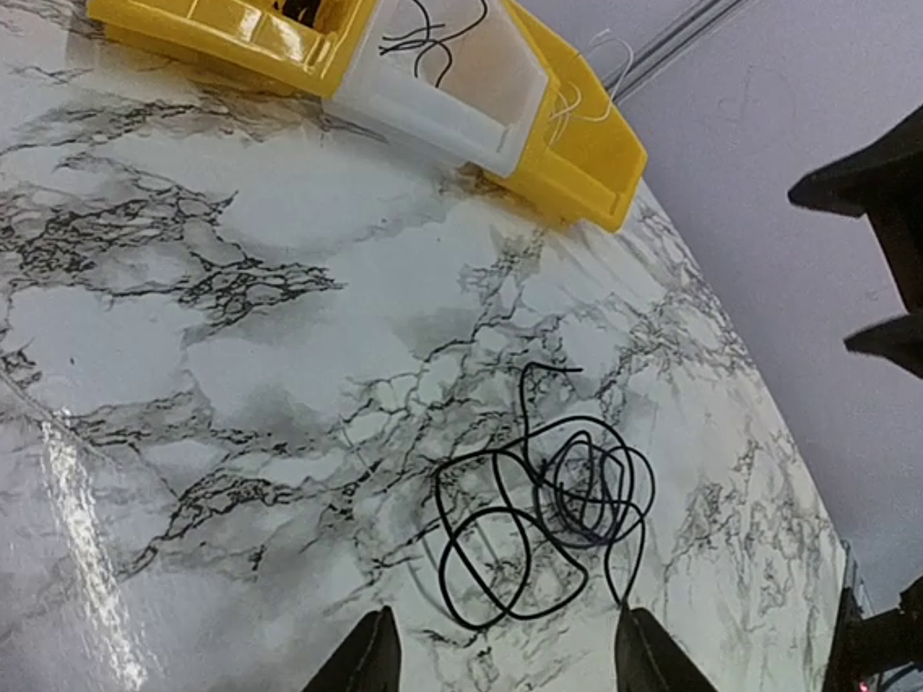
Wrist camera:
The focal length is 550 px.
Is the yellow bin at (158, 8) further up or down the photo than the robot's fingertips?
up
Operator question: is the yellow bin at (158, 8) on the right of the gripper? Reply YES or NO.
NO
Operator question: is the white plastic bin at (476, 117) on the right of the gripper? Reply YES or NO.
NO
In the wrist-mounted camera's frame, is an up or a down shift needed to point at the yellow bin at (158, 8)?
up
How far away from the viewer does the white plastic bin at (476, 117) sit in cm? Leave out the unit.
28
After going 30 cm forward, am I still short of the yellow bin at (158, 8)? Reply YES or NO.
NO
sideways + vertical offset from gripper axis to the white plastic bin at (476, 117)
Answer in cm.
2 left, 9 up
